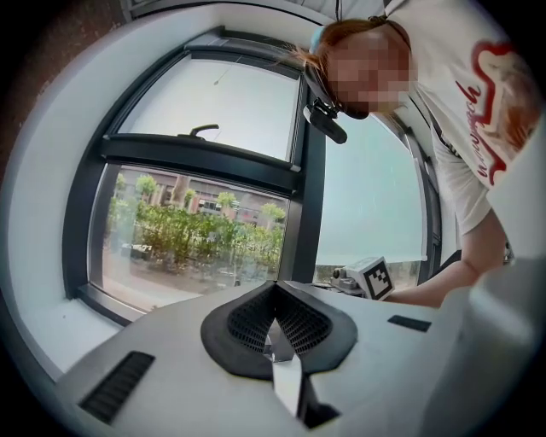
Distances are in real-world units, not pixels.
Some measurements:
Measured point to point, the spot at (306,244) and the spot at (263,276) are 20.6 centimetres apart.
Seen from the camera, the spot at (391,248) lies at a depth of 69.3 centimetres.
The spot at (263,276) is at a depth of 45.6 centimetres.
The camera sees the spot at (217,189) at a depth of 43.9 centimetres.
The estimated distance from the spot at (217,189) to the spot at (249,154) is 16.9 centimetres.
